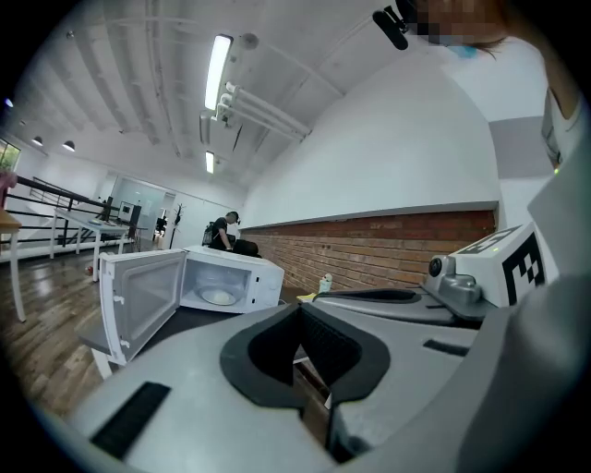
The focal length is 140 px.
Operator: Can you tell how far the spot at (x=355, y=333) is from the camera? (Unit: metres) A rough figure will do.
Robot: 0.06
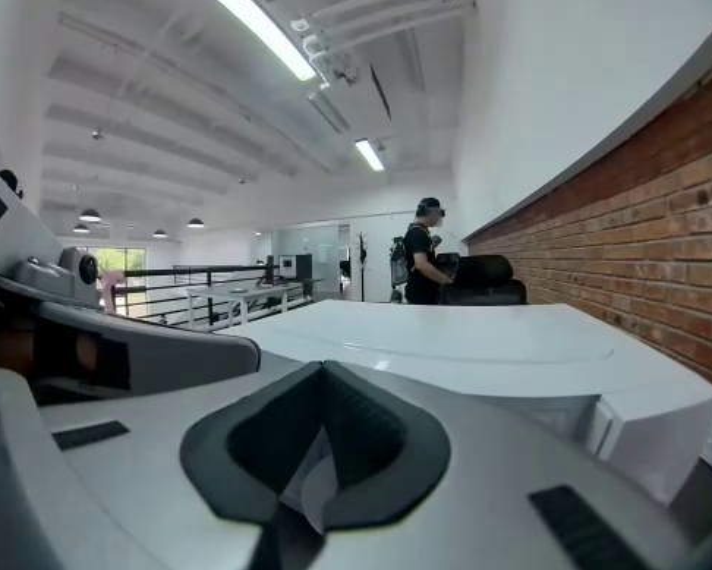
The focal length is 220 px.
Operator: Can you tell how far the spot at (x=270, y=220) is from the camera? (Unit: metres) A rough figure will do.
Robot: 4.76
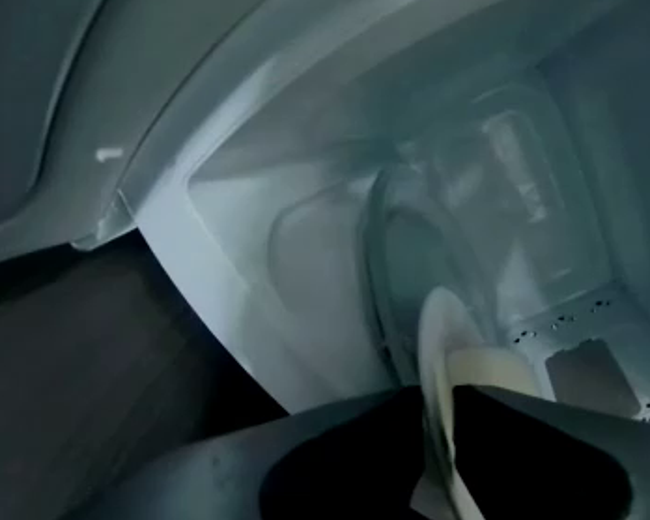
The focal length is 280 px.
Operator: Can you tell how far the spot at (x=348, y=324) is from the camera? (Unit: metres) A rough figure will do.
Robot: 0.12
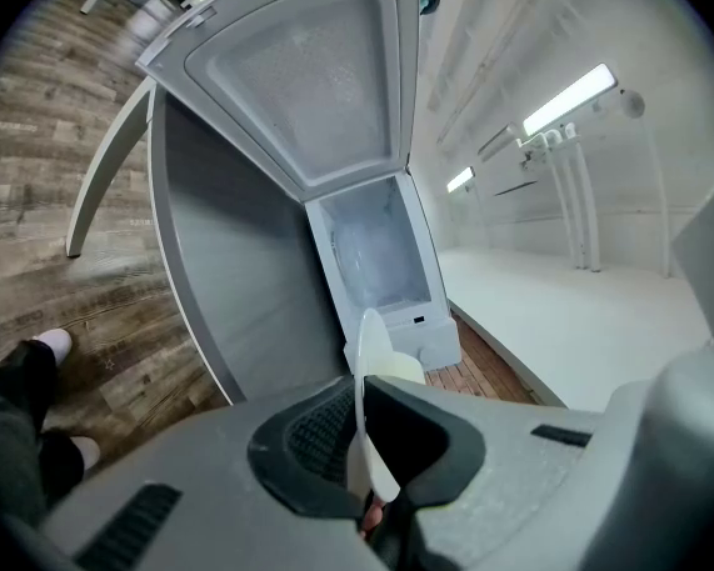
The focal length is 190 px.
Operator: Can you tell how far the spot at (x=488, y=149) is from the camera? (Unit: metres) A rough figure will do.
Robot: 2.02
